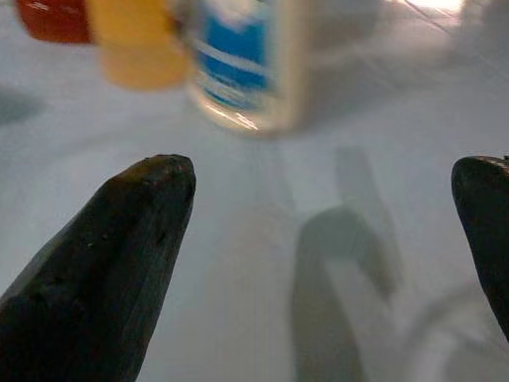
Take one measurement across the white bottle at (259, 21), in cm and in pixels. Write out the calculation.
Real span ≈ 4.8 cm
Opposite edges: (196, 19), (310, 23)
Span in pixels = √((310 − 196)² + (23 − 19)²) = 114 px
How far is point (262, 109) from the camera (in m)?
0.18
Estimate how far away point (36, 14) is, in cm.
24.1
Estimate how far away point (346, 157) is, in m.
0.20
